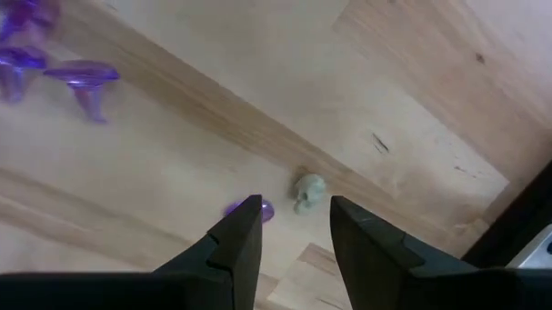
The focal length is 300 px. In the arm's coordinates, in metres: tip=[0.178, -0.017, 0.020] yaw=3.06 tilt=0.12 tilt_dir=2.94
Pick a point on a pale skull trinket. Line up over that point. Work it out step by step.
Pale skull trinket: at (309, 193)
Going straight down, the gripper lands at: (289, 175)
Offset right in the picture ≈ 0.010 m
Offset up in the picture ≈ -0.010 m
Picture right, in the arm's axes = (cos(yaw), sin(yaw)) = (cos(3.06), sin(3.06)) = (-0.997, 0.082)
Picture up, in the arm's axes = (-sin(yaw), cos(yaw)) = (-0.082, -0.997)
Move = offset right · picture right + offset up · picture up = 0.010 · (-0.997, 0.082) + (-0.010) · (-0.082, -0.997) = (-0.009, 0.011) m
Goal = tip + move = (0.178, -0.017) + (-0.009, 0.011) = (0.169, -0.006) m
Length of the move = √((-0.009)² + 0.011²) = 0.014 m
Lined up before the move (within 0.02 m)? 0.014 < 0.02, so yes
